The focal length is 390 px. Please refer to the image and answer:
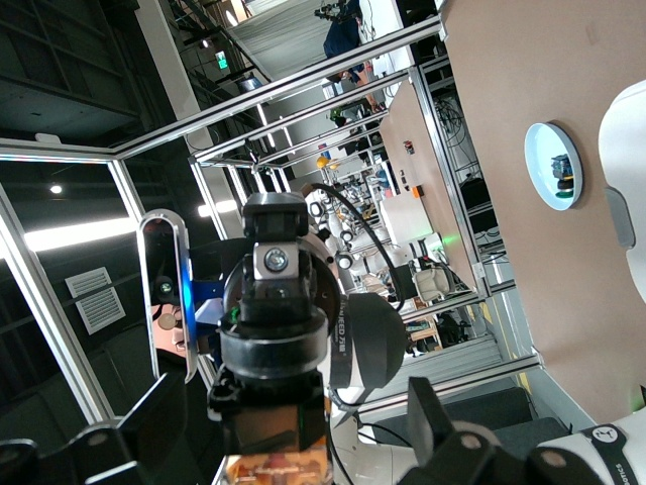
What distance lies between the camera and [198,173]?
208.2cm

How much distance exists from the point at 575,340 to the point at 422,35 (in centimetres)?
102.9

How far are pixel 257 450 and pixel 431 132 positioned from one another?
6.444ft

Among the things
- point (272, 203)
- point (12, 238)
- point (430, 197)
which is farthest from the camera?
point (430, 197)

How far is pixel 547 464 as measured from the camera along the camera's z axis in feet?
0.309

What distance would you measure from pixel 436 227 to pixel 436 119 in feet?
3.120

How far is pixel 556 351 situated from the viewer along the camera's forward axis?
1164mm

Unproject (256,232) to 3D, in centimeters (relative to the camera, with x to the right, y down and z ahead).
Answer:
(-3.5, -0.6, 19.9)

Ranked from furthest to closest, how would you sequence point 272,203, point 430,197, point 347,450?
point 430,197 > point 347,450 > point 272,203

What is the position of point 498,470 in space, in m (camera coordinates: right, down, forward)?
(0.045, 0.058, 0.100)

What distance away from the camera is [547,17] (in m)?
0.661

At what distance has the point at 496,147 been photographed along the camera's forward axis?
42.97 inches

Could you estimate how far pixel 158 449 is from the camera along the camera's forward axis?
126 millimetres

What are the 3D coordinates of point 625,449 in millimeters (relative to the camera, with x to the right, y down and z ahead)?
(514, 351, 665)

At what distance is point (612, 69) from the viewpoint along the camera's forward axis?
55.3cm

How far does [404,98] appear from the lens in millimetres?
2269

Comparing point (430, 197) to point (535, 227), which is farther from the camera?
point (430, 197)

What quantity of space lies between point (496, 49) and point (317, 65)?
59.6 cm

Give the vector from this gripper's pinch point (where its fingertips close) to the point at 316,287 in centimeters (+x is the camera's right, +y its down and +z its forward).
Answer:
(0.5, -3.2, 8.3)

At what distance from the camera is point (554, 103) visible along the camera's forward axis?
72.7 cm

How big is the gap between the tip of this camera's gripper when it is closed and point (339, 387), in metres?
0.155

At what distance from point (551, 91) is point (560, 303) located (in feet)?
1.846

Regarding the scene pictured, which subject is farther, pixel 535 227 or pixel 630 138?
pixel 535 227

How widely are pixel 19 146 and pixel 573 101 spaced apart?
52.26 inches

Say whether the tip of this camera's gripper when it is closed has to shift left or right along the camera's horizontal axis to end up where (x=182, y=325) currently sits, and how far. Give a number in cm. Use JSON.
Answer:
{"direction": "left", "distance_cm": 8.8}

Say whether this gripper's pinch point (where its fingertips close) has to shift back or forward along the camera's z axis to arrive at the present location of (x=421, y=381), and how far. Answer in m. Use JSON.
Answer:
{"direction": "back", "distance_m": 0.024}
